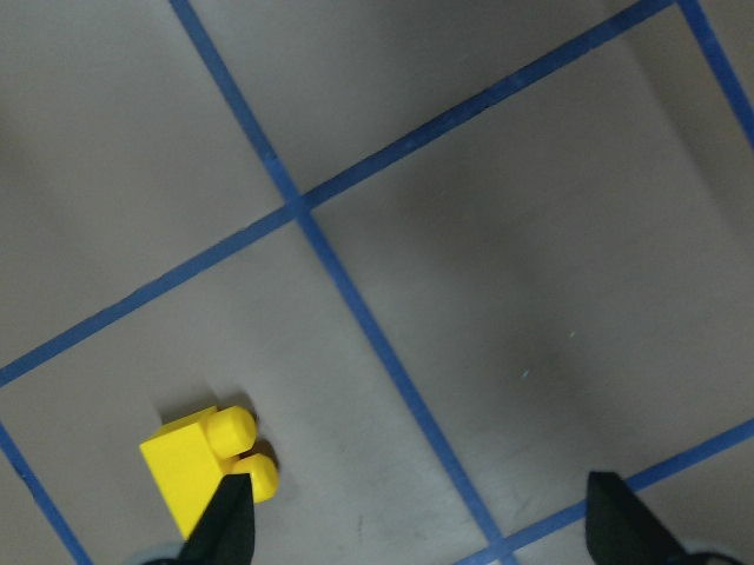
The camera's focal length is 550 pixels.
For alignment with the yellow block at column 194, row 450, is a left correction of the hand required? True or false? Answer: true
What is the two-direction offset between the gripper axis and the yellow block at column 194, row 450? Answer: left by 116 mm, then down by 50 mm
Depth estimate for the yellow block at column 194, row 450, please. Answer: 303 mm
